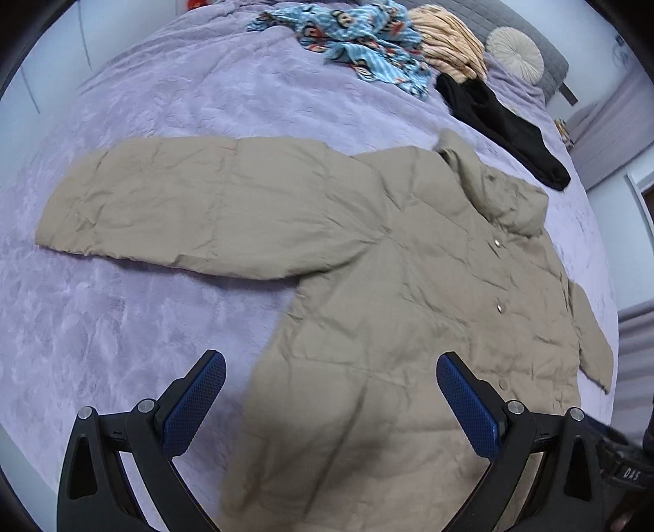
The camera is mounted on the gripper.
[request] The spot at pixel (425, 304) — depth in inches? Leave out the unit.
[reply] 9.2
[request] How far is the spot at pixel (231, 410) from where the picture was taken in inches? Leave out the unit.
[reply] 7.1
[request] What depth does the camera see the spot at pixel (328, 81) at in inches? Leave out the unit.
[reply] 12.9
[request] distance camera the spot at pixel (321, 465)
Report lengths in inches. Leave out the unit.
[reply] 6.5
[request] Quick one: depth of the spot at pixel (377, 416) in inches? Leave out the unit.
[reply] 7.3
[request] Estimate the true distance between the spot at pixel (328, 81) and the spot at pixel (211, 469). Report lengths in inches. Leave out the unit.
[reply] 20.9
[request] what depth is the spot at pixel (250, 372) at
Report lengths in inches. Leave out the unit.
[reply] 7.8
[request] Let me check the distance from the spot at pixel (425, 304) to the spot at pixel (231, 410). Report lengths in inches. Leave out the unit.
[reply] 7.9
